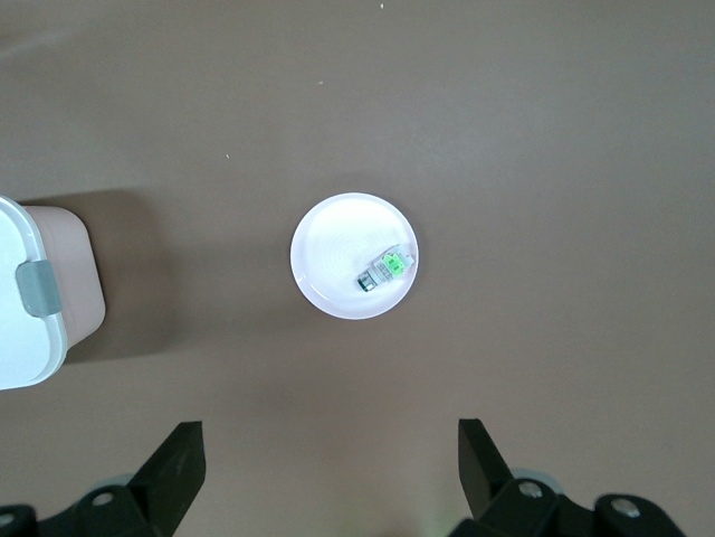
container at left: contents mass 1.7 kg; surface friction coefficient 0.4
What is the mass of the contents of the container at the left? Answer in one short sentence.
The contents have a mass of 1.7 kg.
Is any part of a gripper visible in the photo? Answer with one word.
Yes
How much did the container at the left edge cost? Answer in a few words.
Can't tell from the photo.
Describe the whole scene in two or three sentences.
A round white plate sits on a plain grey-brown surface, with a small clear and green object on it. A pale container with a grey latch is partly visible at the left edge. Two black gripper fingers reach in from the bottom of the photo.
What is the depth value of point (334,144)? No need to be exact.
61 cm
